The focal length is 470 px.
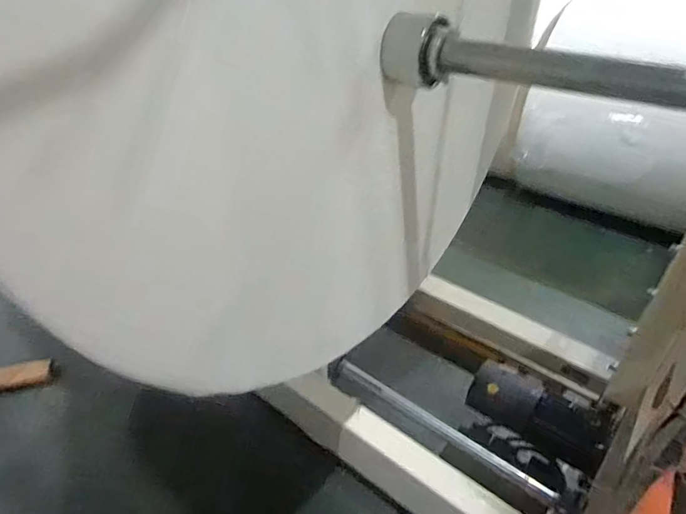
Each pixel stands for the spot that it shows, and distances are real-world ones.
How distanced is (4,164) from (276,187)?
1.346 ft

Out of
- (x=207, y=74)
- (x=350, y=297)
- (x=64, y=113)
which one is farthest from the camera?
(x=350, y=297)

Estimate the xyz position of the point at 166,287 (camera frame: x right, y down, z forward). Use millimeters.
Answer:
(-287, 49, 758)

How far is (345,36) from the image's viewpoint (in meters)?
0.754

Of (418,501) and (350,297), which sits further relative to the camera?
(418,501)

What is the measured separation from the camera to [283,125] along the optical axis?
0.783 meters

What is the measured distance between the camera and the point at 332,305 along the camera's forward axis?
110.5 centimetres

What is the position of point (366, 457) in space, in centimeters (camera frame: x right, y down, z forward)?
(7.4, 63.0, 146.4)

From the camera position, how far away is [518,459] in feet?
5.700

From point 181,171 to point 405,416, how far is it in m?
1.194

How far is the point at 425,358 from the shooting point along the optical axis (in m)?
1.961

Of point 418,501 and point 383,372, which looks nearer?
point 418,501

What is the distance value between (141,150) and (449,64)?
532mm

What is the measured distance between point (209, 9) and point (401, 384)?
5.560 ft

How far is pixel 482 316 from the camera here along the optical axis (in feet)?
7.475

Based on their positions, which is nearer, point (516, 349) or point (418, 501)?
point (418, 501)

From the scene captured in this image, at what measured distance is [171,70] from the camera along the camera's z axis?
0.626m

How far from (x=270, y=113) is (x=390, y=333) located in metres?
1.462

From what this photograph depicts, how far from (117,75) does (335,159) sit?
0.403 meters

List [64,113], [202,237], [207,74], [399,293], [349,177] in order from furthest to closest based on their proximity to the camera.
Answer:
[399,293] > [349,177] > [202,237] > [207,74] > [64,113]

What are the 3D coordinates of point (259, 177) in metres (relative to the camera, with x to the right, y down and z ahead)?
(-0.143, -0.135, 0.797)

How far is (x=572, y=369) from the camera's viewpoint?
73.22 inches

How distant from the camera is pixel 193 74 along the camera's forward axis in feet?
2.161
